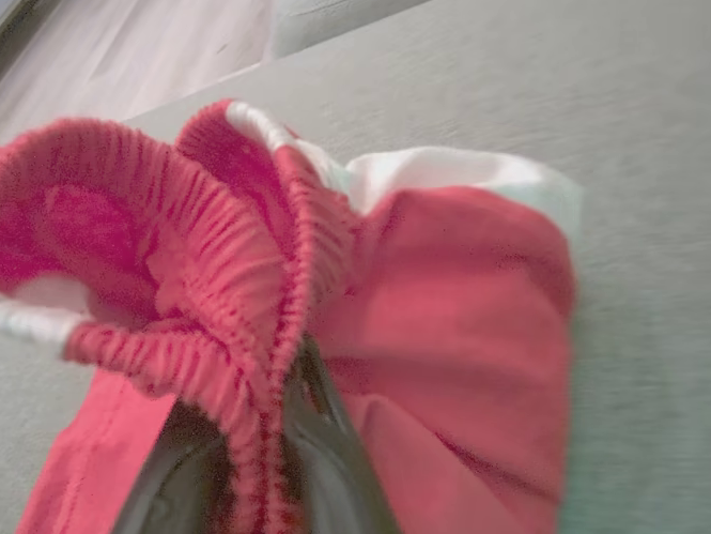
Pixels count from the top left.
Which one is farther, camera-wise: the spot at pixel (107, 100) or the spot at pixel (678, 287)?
the spot at pixel (107, 100)
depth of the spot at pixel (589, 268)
189 millimetres
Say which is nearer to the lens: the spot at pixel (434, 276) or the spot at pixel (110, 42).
the spot at pixel (434, 276)
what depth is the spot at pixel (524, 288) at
149 millimetres
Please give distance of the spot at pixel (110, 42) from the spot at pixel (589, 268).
2063 millimetres
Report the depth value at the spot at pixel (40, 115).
1683 millimetres
